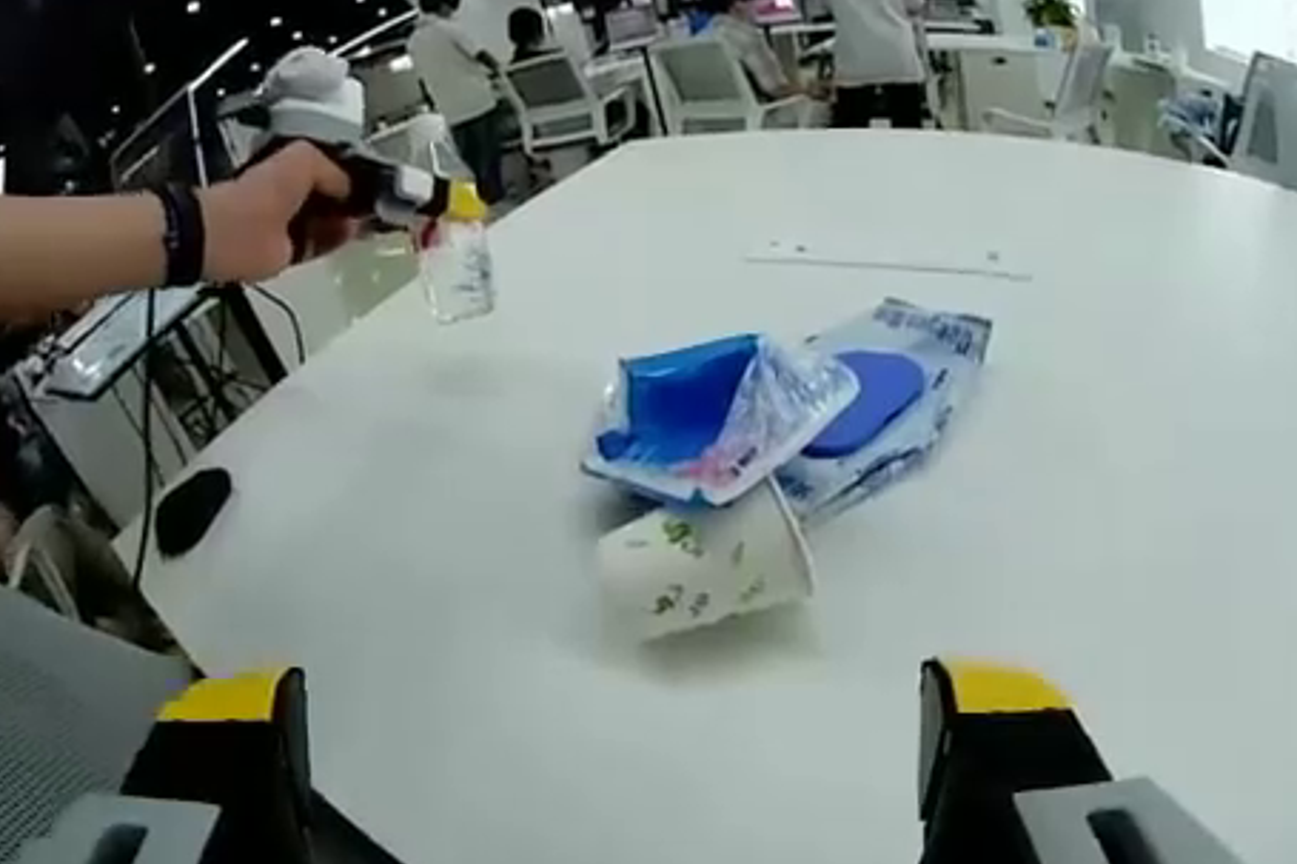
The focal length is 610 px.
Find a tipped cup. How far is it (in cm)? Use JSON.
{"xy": [702, 566], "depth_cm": 23.5}
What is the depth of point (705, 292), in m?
0.533
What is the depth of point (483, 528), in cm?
35.7
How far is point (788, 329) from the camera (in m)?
0.452
